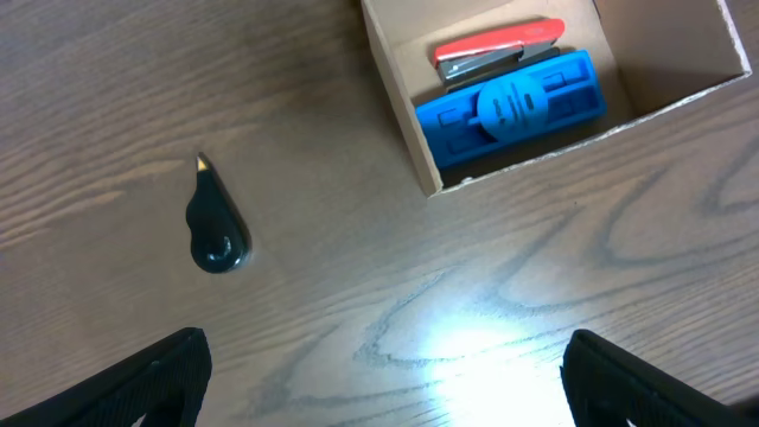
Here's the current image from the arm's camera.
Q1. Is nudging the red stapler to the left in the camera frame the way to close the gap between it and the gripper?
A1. yes

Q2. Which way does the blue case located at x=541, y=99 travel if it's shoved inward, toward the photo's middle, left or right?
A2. left

